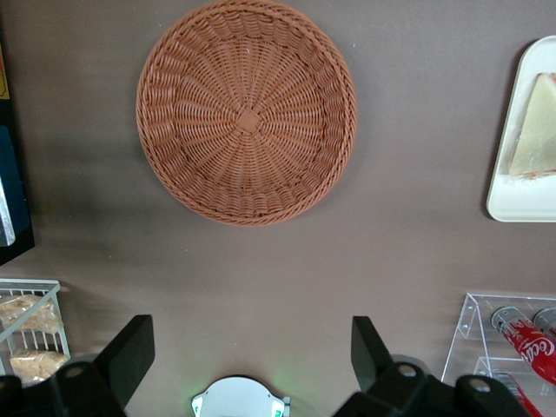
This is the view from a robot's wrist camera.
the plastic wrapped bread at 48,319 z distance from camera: 58.0 cm
